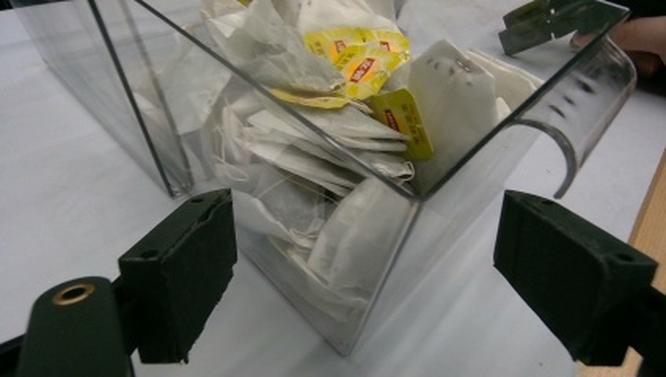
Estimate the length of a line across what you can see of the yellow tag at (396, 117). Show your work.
Physical size ≈ 2.6 cm
Endpoints: (388, 94), (413, 160)
Size in pixels = √((413 - 388)² + (160 - 94)²) = 71 px
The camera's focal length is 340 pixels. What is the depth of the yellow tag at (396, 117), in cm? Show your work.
Depth = focal length × physical size / size in pixels = 340 × 2.6 / 71 = 12.5 cm
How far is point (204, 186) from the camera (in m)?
0.155
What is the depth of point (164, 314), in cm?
6.5
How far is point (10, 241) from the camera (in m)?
0.157
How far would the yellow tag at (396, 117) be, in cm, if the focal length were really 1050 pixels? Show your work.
Depth = focal length × physical size / size in pixels = 1050 × 2.6 / 71 = 38.5 cm
